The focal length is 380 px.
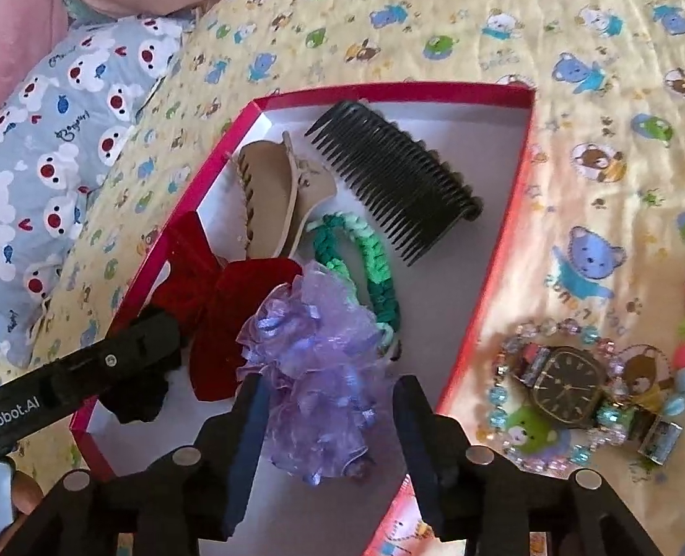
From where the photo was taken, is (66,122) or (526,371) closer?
(526,371)

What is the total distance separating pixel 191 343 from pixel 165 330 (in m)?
0.024

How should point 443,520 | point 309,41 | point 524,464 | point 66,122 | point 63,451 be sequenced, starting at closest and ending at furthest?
point 443,520 → point 524,464 → point 63,451 → point 309,41 → point 66,122

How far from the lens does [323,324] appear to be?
0.132 metres

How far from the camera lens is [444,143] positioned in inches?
7.75

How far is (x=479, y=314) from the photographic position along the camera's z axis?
0.126 meters

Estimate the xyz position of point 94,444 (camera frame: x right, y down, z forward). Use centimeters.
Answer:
(-17.1, 11.6, 20.5)

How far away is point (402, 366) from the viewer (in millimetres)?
154

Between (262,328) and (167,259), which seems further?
(167,259)

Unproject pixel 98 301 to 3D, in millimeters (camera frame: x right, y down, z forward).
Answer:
(-228, 21, 304)

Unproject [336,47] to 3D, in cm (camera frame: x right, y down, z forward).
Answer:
(-0.3, -19.5, 28.1)

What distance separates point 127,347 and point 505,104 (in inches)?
9.40

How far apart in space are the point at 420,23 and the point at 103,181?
43.8 cm

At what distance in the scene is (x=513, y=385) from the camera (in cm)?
14.2

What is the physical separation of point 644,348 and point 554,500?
0.091m

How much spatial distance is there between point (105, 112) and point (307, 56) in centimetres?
32.1

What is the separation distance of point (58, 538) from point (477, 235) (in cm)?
17.9

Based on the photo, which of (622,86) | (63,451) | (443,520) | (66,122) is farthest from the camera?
(66,122)

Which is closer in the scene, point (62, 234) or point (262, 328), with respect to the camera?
point (262, 328)

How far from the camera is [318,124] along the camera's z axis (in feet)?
0.762

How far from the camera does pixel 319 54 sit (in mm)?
288

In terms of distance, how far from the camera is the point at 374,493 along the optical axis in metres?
0.133

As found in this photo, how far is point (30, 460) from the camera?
0.832 ft
